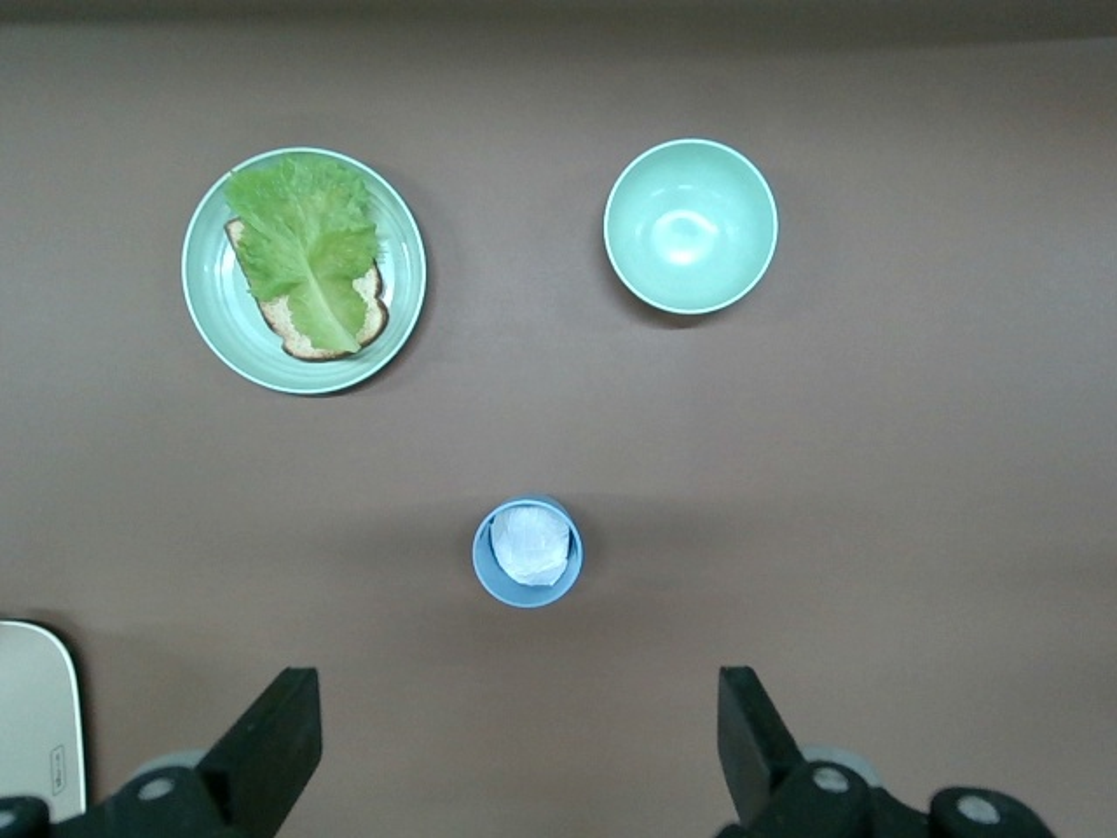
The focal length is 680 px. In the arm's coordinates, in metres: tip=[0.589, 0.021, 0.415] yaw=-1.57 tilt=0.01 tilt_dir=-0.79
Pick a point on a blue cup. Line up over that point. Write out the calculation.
Blue cup: pixel (517, 594)
Spot straight below the gripper: (550, 457)
Error right in the image ≈ -0.027 m
Error up in the image ≈ -0.103 m
Image right, in the arm's axes = (cos(yaw), sin(yaw)) = (cos(-1.57), sin(-1.57)) = (0.001, -1.000)
Image up, in the arm's axes = (-sin(yaw), cos(yaw)) = (1.000, 0.001)
Move = error right × image right + error up × image up = -0.027 × (0.001, -1.000) + (-0.103) × (1.000, 0.001) = (-0.103, 0.027) m
New position = tip + move = (0.589, 0.021) + (-0.103, 0.027) = (0.486, 0.048) m
Length of the move = √((-0.103)² + 0.027²) = 0.106 m
Lined up before the move (within 0.02 m)? 0.106 ≥ 0.02, so no
